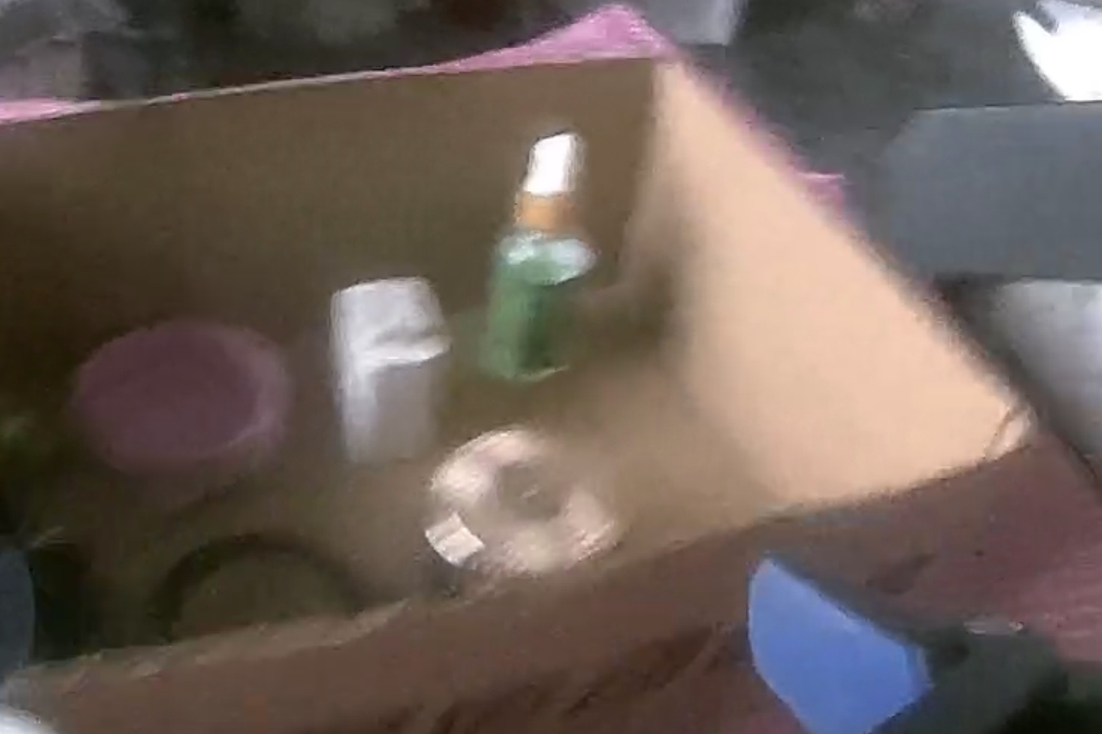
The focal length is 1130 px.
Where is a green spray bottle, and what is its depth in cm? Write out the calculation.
Pixel: (540, 263)
Edges: (500, 379), (584, 145)
Size in pixels = √((584 − 500)² + (379 − 145)²) = 249 px
Physical size ≈ 9.4 cm
Distance = focal length × physical size ÷ size in pixels = 1130 × 9.4 ÷ 249 = 42.7 cm
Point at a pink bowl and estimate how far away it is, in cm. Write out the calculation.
Pixel: (178, 392)
Edges: (81, 441), (289, 369)
Size in pixels = √((289 − 81)² + (441 − 369)²) = 220 px
Physical size ≈ 7.5 cm
Distance = focal length × physical size ÷ size in pixels = 1130 × 7.5 ÷ 220 = 38.5 cm
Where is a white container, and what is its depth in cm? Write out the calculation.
Pixel: (386, 362)
Edges: (384, 278), (401, 461)
Size in pixels = √((401 − 384)² + (461 − 278)²) = 184 px
Physical size ≈ 6.3 cm
Distance = focal length × physical size ÷ size in pixels = 1130 × 6.3 ÷ 184 = 38.7 cm
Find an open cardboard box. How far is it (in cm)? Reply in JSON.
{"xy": [806, 323], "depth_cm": 34.2}
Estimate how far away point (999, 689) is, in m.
0.082
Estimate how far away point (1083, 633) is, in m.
0.329
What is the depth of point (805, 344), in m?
0.343
